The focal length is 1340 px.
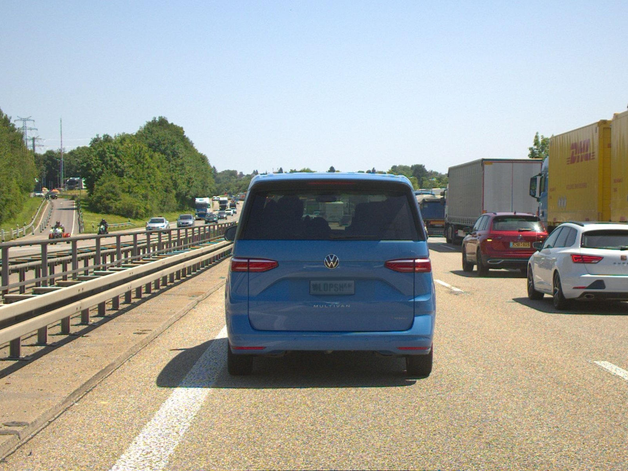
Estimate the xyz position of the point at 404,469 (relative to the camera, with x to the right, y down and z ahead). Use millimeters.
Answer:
(533, 1370, 7939)

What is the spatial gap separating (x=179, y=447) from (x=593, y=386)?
4.58 metres

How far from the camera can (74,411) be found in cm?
1009

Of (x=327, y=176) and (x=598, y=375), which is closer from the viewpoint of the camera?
(x=327, y=176)

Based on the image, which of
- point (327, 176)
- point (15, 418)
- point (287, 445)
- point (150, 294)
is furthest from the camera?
point (150, 294)

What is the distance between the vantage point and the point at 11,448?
819cm

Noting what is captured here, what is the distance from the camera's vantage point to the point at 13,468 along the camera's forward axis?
25.8 ft

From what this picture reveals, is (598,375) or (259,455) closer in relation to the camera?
(259,455)

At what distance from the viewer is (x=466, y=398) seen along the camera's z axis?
10991mm

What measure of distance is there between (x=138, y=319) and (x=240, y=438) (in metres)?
8.69

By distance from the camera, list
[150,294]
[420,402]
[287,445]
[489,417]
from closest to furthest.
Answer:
[287,445] → [489,417] → [420,402] → [150,294]

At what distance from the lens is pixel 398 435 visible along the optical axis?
29.8ft

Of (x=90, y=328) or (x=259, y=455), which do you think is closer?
(x=259, y=455)

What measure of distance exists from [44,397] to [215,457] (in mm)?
2431

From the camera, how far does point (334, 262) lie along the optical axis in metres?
11.3

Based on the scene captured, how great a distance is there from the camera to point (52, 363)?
1252 centimetres

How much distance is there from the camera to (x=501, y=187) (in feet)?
186

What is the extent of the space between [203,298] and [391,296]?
10.7m

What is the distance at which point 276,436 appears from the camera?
29.8ft

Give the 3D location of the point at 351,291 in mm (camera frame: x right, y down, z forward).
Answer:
(324, 469, 11454)

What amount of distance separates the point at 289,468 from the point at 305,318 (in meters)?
3.47

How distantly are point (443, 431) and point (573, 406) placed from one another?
182 centimetres

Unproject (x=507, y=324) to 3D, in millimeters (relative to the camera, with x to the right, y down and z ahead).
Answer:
(2624, 1197, 18235)
